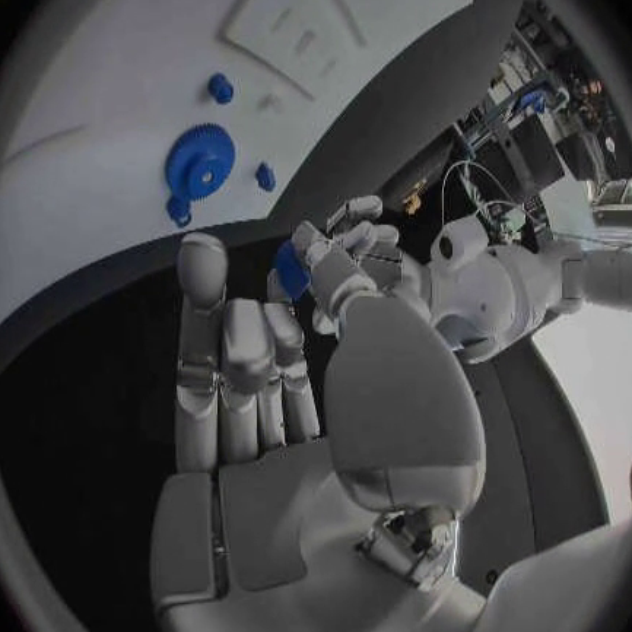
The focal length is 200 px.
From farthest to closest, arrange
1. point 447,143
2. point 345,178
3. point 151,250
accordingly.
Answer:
point 447,143 > point 345,178 > point 151,250

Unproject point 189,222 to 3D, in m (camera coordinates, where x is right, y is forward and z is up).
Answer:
(-0.118, 0.154, 0.071)

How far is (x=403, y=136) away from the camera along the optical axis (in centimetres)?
33.7

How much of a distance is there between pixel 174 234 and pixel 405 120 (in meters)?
0.40

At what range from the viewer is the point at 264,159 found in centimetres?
19.1

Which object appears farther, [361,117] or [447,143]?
[447,143]

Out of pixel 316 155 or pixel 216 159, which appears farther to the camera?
pixel 316 155

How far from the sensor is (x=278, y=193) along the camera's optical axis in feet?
0.88

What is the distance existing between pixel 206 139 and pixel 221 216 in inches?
4.51

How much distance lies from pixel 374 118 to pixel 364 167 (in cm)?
14.1

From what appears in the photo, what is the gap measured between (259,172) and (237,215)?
0.07 metres

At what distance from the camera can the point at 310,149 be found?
0.23 metres

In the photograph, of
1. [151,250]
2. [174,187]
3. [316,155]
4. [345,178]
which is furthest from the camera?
[345,178]

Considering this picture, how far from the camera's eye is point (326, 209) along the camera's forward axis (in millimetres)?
464

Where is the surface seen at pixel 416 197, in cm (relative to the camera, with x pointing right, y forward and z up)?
(96.8, 163.3, 92.6)

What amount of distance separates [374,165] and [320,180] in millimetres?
172

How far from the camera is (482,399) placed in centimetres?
155.6

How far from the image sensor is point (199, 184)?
13.2cm

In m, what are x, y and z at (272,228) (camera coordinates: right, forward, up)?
(-0.085, 0.364, 0.137)

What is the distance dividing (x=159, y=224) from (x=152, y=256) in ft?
0.16

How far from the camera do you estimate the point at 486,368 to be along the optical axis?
5.473 feet

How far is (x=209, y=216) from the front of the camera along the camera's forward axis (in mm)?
203

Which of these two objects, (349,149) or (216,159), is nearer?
(216,159)
